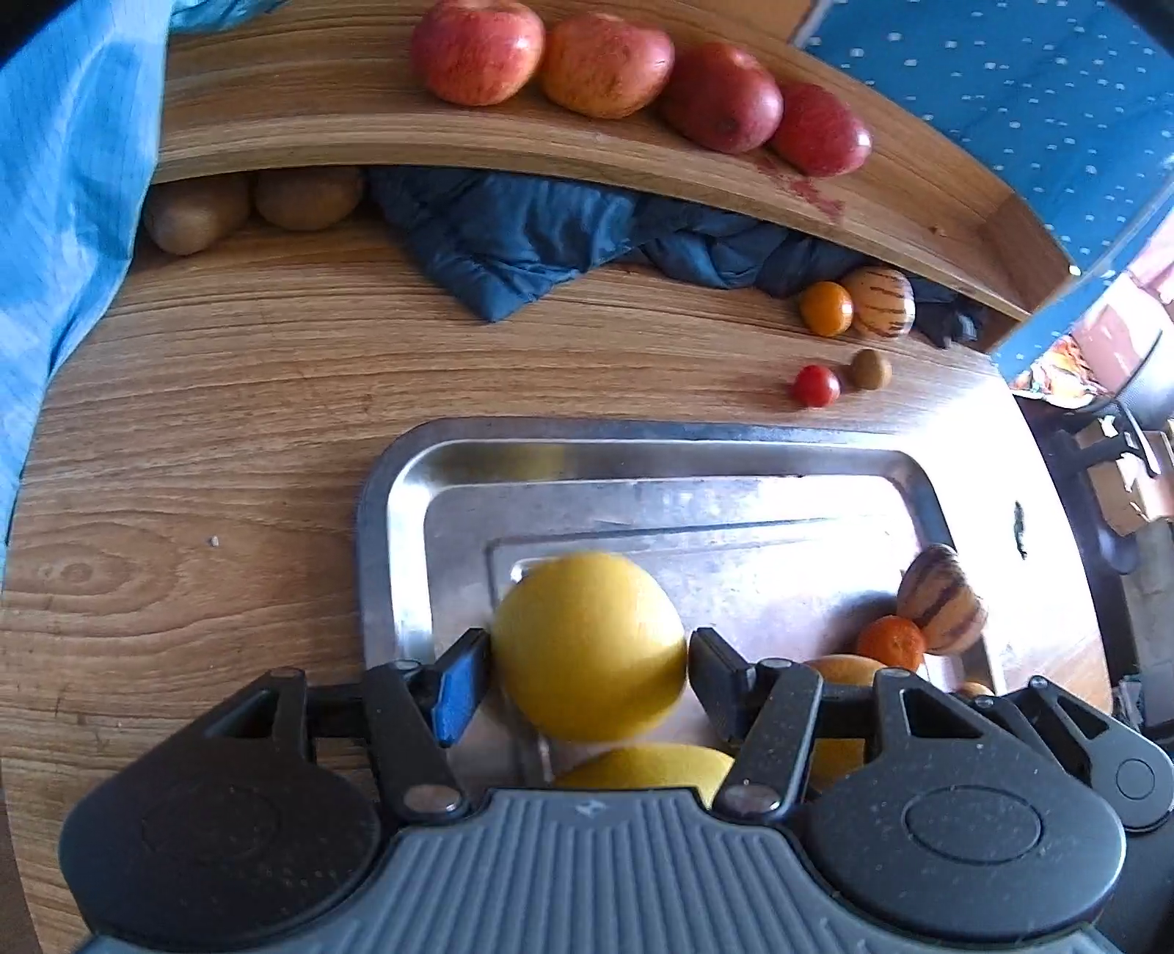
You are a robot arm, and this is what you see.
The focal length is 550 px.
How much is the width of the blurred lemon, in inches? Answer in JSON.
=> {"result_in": 2.0}
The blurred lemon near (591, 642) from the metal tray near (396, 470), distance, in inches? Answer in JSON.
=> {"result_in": 3.6}
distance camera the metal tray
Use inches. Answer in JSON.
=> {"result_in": 6.8}
